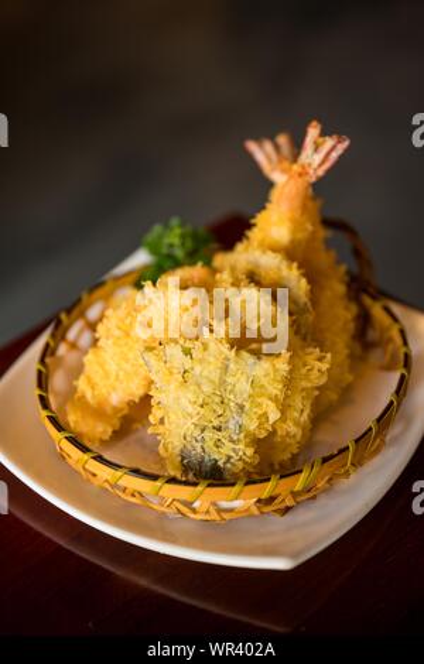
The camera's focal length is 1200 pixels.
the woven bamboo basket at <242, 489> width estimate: 171 mm
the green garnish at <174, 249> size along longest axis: 54 mm
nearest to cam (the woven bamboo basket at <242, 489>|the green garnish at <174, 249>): The woven bamboo basket
